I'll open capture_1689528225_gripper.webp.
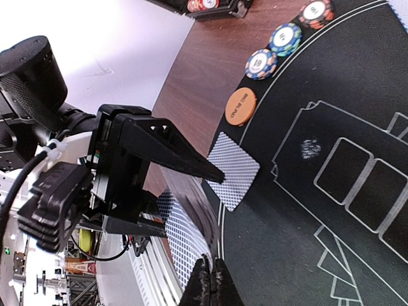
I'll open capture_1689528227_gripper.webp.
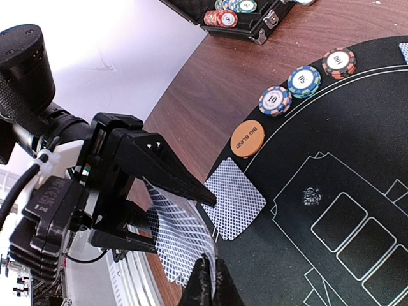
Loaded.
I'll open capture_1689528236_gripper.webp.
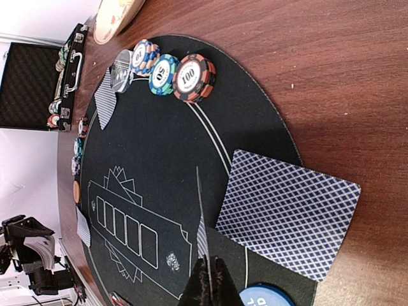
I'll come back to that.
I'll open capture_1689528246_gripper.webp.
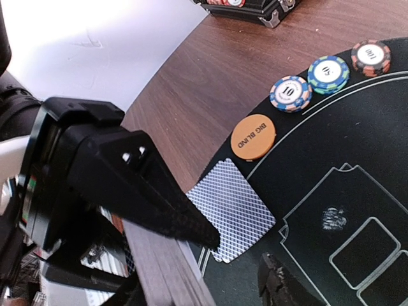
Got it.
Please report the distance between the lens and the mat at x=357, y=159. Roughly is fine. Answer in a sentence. The mat at x=357, y=159 is at a depth of 14 centimetres.
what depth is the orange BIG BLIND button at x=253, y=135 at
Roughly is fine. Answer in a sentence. The distance between the lens and the orange BIG BLIND button at x=253, y=135 is 21 centimetres.
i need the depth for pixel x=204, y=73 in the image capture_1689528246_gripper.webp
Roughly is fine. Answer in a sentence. From where the picture was taken, pixel x=204, y=73 in the image capture_1689528246_gripper.webp is about 32 centimetres away.
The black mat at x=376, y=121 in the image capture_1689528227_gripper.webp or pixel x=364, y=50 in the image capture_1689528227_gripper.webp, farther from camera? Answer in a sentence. Of the black mat at x=376, y=121 in the image capture_1689528227_gripper.webp and pixel x=364, y=50 in the image capture_1689528227_gripper.webp, the more distant from the viewpoint is pixel x=364, y=50 in the image capture_1689528227_gripper.webp.
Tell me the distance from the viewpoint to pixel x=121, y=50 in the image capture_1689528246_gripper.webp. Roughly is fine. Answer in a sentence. The camera is separated from pixel x=121, y=50 in the image capture_1689528246_gripper.webp by 42 centimetres.
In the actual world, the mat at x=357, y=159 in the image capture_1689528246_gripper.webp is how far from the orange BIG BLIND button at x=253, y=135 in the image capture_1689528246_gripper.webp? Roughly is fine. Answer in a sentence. The segment joining the mat at x=357, y=159 in the image capture_1689528246_gripper.webp and the orange BIG BLIND button at x=253, y=135 in the image capture_1689528246_gripper.webp has a length of 10 centimetres.
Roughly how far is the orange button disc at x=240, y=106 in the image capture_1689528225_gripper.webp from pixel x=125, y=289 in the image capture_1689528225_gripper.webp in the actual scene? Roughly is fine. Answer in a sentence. The Euclidean distance from the orange button disc at x=240, y=106 in the image capture_1689528225_gripper.webp to pixel x=125, y=289 in the image capture_1689528225_gripper.webp measures 50 centimetres.
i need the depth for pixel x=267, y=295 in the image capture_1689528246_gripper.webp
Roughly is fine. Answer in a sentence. Relative to the camera, pixel x=267, y=295 in the image capture_1689528246_gripper.webp sits at a depth of 8 centimetres.
